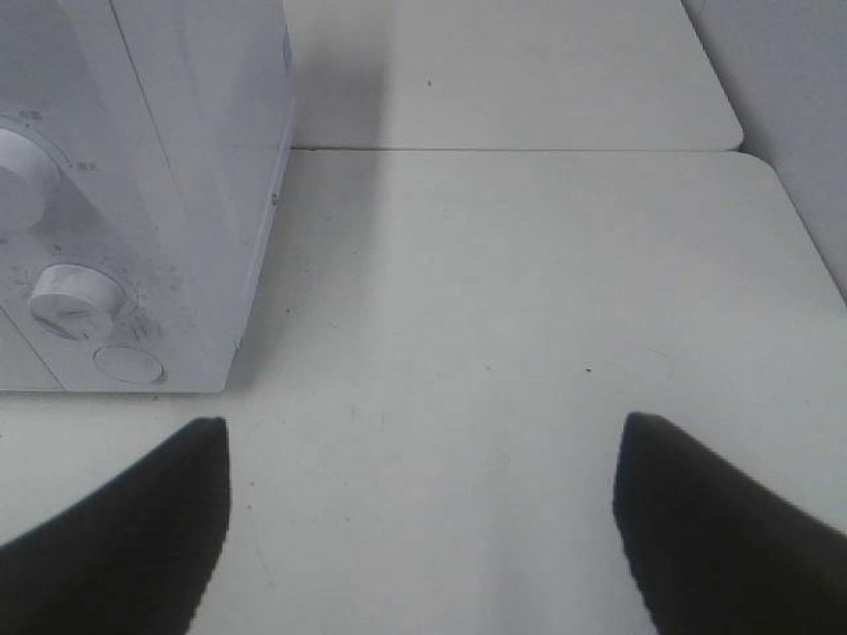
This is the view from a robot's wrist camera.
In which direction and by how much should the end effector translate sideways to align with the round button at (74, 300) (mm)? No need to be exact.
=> 150mm left
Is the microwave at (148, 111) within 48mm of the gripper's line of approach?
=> No
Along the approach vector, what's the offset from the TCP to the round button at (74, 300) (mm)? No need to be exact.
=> 176mm
